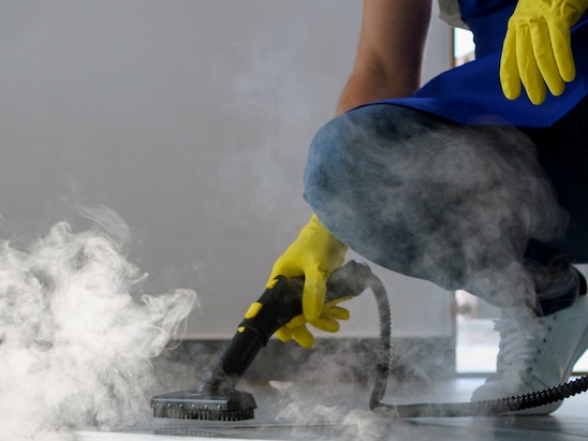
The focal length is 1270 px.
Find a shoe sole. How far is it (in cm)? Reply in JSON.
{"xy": [579, 348], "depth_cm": 176.8}
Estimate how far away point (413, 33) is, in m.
1.832
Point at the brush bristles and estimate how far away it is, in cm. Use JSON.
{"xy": [205, 406], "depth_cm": 154.3}
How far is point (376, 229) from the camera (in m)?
1.703
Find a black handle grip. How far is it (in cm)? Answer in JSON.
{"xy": [275, 319], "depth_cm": 166.2}
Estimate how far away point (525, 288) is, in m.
1.731
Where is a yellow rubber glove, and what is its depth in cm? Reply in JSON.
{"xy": [315, 275], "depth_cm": 169.6}
